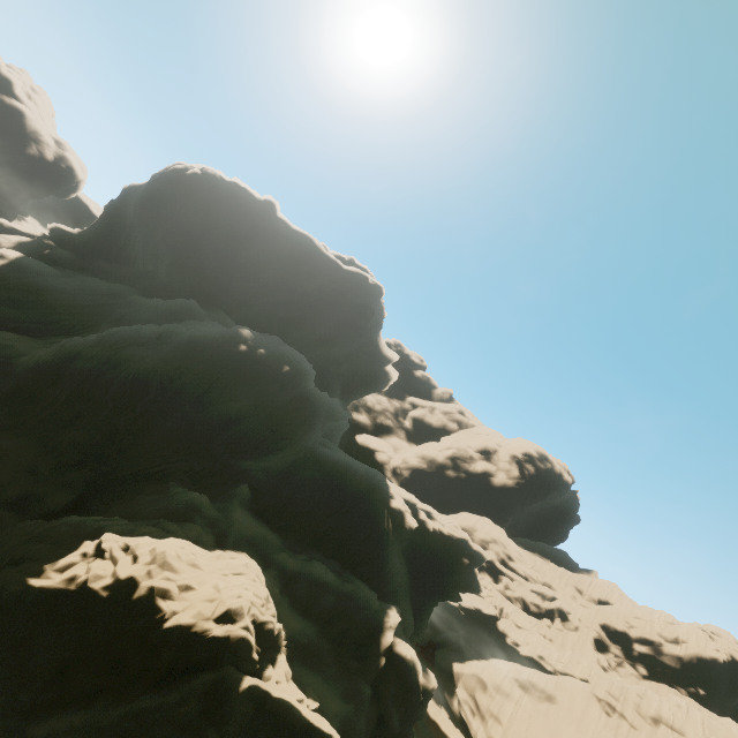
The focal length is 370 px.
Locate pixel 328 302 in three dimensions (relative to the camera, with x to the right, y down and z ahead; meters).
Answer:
(-5.78, -9.35, 52.06)

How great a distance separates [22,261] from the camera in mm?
39344

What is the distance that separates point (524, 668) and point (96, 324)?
210ft

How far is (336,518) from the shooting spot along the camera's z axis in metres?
36.0

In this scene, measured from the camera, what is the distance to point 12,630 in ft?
48.2

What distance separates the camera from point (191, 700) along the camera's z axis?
14.7m

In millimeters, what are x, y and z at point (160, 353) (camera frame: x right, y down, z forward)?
(-16411, -1227, 29094)

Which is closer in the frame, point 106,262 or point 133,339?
point 133,339

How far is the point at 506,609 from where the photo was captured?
5494 centimetres

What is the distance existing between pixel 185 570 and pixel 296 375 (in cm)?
1973

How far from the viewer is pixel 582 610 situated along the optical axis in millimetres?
56188

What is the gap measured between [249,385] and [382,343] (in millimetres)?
38864

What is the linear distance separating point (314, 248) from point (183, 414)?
101ft

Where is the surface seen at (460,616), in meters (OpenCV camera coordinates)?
(13.04, 35.19, 52.50)

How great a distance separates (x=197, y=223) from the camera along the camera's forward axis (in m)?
47.5

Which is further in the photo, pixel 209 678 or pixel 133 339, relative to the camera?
pixel 133 339

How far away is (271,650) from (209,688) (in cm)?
484

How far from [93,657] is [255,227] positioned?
4731 cm

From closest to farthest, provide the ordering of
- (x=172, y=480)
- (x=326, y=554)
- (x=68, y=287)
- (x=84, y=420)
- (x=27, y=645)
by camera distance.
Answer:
1. (x=27, y=645)
2. (x=84, y=420)
3. (x=172, y=480)
4. (x=326, y=554)
5. (x=68, y=287)

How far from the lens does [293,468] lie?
36.4 metres

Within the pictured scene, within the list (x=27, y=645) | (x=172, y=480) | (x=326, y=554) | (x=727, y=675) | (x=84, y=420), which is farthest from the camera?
(x=727, y=675)

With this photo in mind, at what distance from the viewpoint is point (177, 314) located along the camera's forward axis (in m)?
38.9
